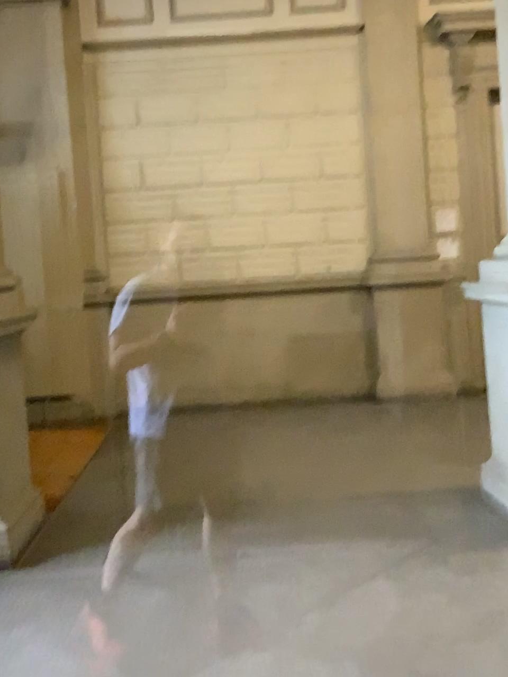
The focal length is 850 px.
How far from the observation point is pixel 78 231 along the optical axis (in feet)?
5.22

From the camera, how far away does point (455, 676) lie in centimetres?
312

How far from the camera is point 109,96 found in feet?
5.05

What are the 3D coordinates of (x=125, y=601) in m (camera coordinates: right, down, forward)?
(-0.59, 1.20, 3.98)

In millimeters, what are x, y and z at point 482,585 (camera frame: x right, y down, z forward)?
(1014, 1088, 3873)

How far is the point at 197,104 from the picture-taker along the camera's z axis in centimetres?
153

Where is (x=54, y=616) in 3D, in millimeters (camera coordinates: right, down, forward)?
(-893, 1236, 3849)

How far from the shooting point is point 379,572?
4.06 m

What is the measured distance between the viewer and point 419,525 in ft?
15.1

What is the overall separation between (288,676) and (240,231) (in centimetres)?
217

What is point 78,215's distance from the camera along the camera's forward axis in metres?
1.58

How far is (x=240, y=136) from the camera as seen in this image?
1.55 m

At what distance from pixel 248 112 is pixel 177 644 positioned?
8.51ft

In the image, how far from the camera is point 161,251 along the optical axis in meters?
1.58
